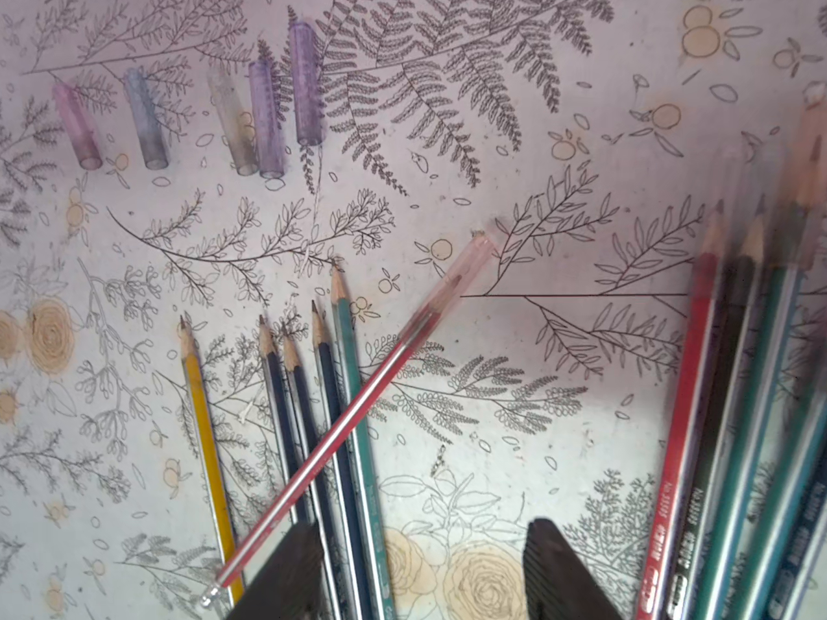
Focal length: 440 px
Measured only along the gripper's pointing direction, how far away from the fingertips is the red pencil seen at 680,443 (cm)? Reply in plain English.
Moving straight along its axis, the tool tip reaches the level of the red pencil seen at 680,443 after 4.8 centimeters.
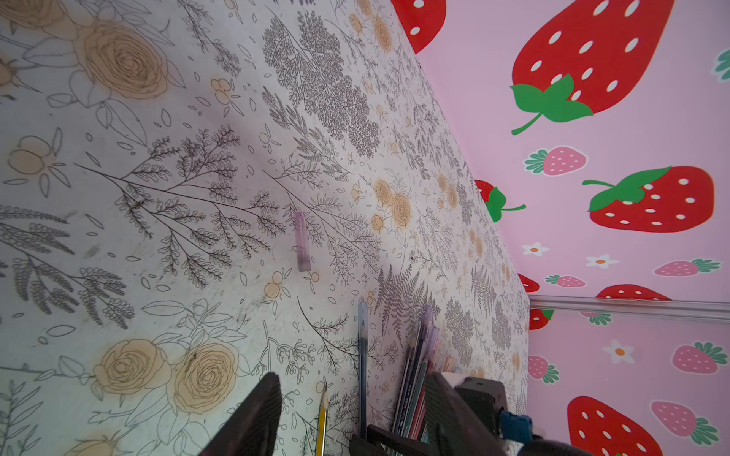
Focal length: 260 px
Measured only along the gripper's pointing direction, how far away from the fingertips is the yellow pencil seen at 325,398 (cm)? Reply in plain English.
Moving straight along its axis, the tool tip reaches the level of the yellow pencil seen at 325,398 after 7.5 centimeters.
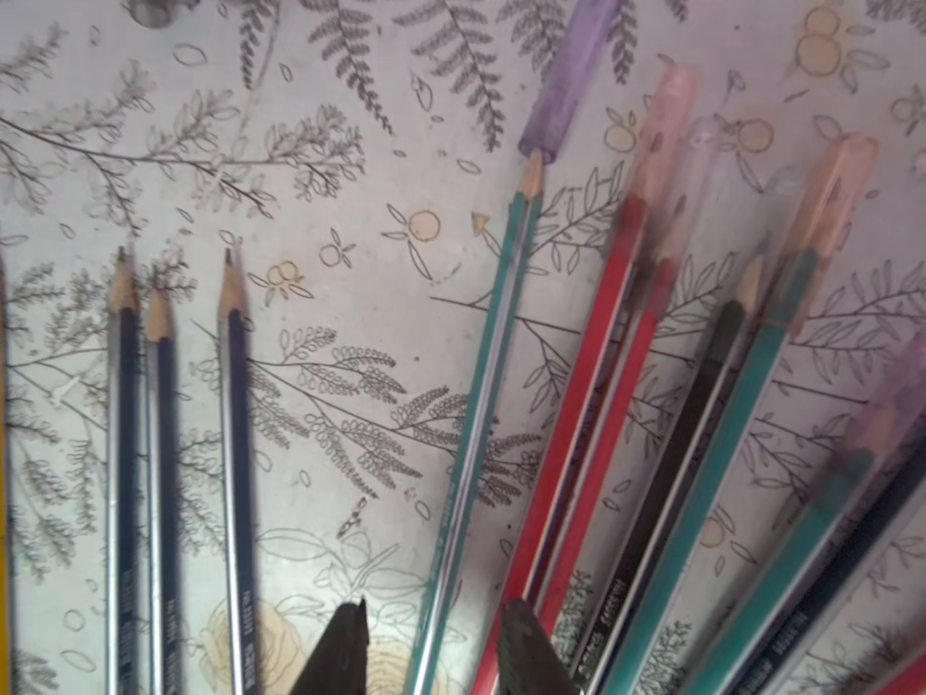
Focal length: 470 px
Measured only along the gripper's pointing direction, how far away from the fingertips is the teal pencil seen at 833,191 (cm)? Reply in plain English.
Moving straight along its axis, the tool tip reaches the level of the teal pencil seen at 833,191 after 5.7 centimeters.
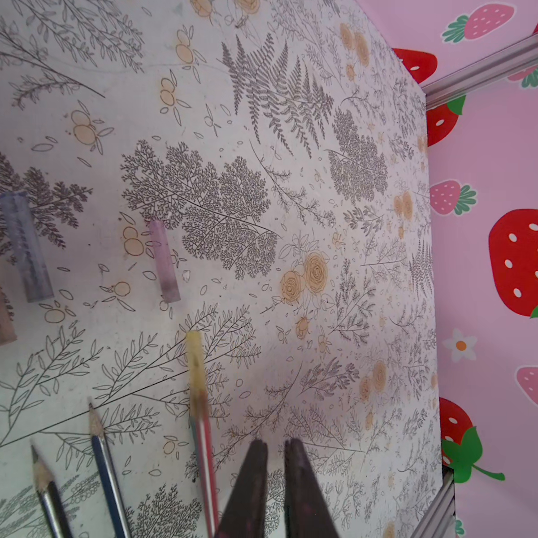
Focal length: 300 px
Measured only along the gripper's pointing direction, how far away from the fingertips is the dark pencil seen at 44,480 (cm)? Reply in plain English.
Moving straight along its axis, the tool tip reaches the level of the dark pencil seen at 44,480 after 2.2 centimeters.
